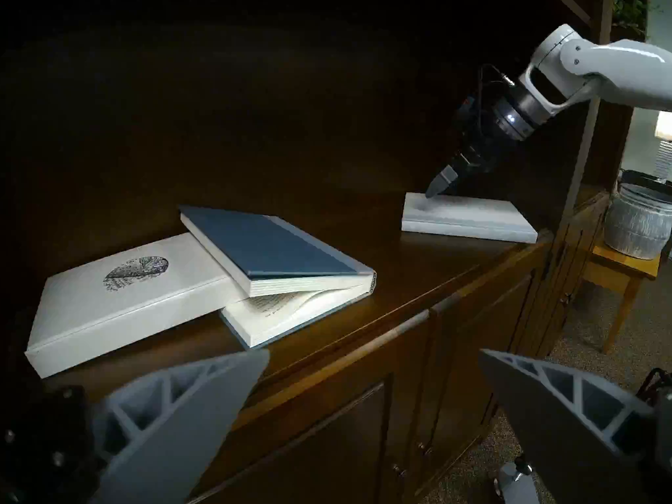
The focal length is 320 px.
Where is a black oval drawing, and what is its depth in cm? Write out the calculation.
Position in the image: (144, 268)
Edge pixels: (103, 282), (167, 259)
Apparent span = √((167 − 103)² + (282 − 259)²) = 68 px
Real span ≈ 7.5 cm
Distance = focal length × real span / apparent span = 320 × 7.5 / 68 = 35.3 cm
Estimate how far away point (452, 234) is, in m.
0.560
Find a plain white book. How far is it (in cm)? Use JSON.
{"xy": [100, 306], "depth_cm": 27.4}
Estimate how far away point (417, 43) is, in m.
0.583
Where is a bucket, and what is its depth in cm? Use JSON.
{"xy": [639, 218], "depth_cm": 116.9}
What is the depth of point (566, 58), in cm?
37.6
